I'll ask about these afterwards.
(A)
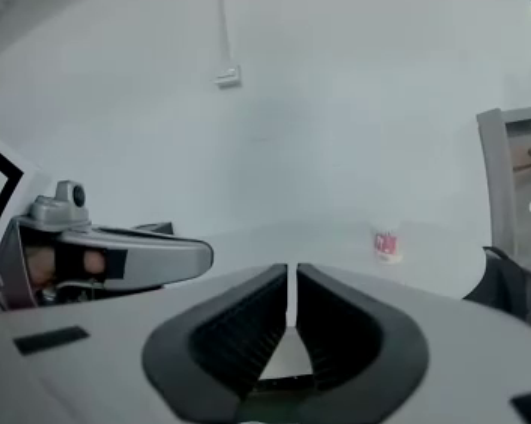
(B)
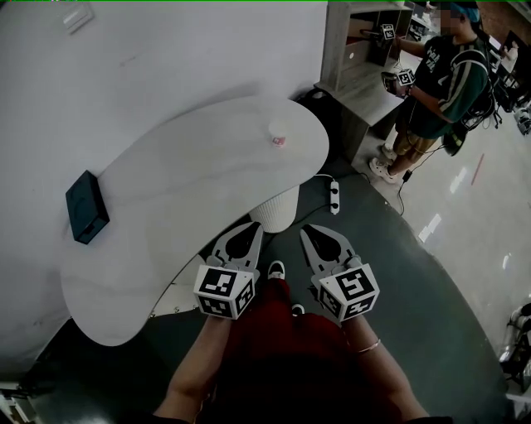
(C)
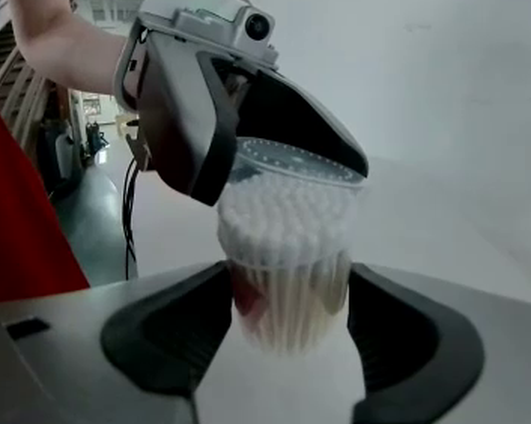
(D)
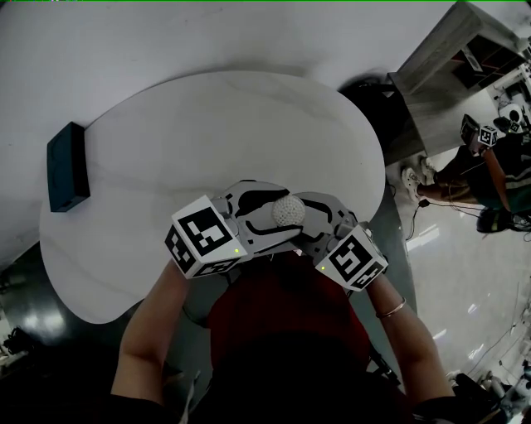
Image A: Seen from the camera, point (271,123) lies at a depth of 75cm.
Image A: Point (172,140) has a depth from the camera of 79cm.
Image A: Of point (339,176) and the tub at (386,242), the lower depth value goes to the tub at (386,242).
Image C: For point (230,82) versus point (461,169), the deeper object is point (461,169).
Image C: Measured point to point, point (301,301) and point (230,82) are 12cm apart.
